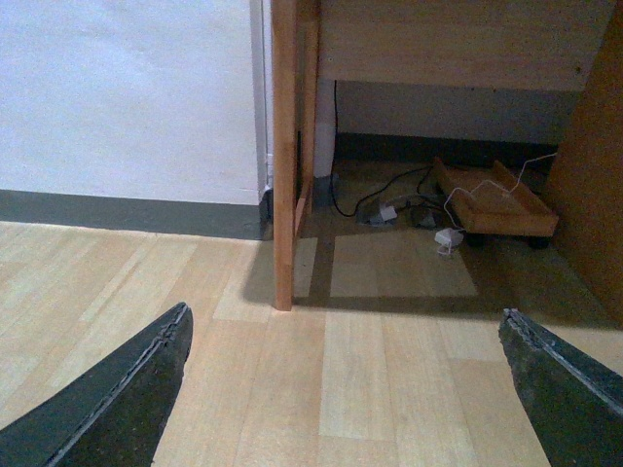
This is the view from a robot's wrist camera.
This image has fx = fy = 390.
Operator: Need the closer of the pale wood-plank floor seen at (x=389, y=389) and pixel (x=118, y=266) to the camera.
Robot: The pale wood-plank floor seen at (x=389, y=389)
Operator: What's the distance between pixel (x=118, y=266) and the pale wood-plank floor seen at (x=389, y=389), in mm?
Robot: 714 mm
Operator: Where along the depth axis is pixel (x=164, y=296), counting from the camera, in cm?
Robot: 87.5 cm
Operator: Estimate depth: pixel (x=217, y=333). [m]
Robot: 0.786 m
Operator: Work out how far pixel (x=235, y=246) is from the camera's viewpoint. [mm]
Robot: 1064 mm
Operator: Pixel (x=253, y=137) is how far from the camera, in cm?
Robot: 94.8 cm
